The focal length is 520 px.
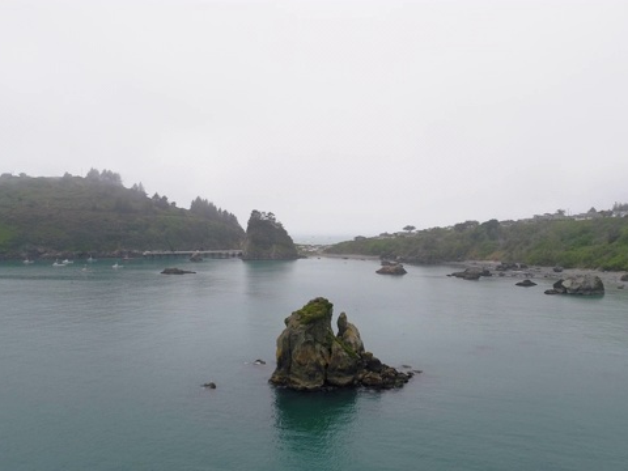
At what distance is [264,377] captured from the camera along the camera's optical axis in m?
59.4

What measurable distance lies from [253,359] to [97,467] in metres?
29.8

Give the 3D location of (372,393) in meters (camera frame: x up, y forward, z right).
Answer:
(-16.43, 53.31, 6.06)

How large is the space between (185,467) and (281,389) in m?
17.3

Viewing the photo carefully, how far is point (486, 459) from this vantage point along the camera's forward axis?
38862 mm

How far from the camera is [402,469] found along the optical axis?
37.8m

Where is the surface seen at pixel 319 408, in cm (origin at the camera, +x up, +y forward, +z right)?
(-1661, 4942, 62)

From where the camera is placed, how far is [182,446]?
42.1 m

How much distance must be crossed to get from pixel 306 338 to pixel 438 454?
1970 centimetres

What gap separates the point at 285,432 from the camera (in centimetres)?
4450

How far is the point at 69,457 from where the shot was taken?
134 feet

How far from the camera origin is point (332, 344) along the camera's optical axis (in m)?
56.0

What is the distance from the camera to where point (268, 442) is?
140ft

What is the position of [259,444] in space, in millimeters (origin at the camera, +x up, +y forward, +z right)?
(-16996, 42418, -4328)

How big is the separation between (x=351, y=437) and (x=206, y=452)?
11661 millimetres

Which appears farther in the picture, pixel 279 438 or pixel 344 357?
pixel 344 357

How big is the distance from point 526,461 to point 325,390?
848 inches

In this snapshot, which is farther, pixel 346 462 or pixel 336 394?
pixel 336 394

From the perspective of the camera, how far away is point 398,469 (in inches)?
1489

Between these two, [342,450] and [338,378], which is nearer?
[342,450]

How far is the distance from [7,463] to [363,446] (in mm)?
26542
